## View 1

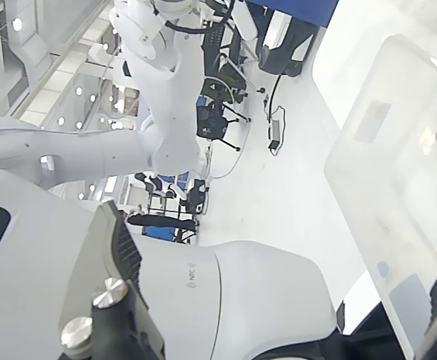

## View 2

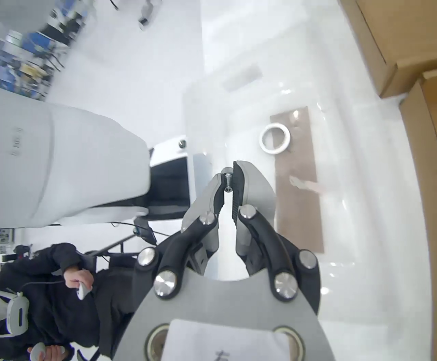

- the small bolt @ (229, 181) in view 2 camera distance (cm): 12.5
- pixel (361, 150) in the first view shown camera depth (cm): 43.7
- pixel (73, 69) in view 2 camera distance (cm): 251.4
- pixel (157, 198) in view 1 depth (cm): 443.6
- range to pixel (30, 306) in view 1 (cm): 37.0
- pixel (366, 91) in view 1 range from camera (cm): 39.1
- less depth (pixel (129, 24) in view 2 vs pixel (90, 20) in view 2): pixel (129, 24) in view 2
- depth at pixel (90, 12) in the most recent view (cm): 260.7
